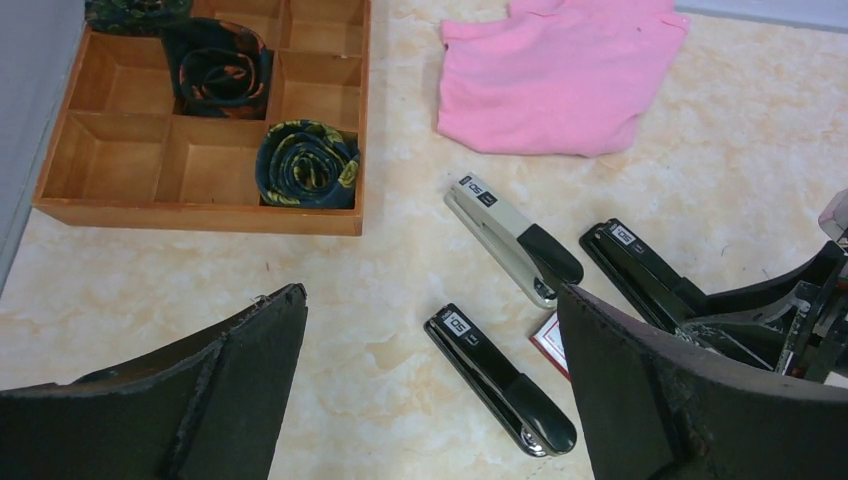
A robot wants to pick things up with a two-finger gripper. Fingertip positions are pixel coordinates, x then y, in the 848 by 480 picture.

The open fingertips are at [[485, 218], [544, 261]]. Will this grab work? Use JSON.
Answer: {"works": false, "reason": "too_narrow"}

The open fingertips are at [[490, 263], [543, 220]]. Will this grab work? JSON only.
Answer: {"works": true}

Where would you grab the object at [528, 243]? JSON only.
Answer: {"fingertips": [[490, 256], [538, 221]]}

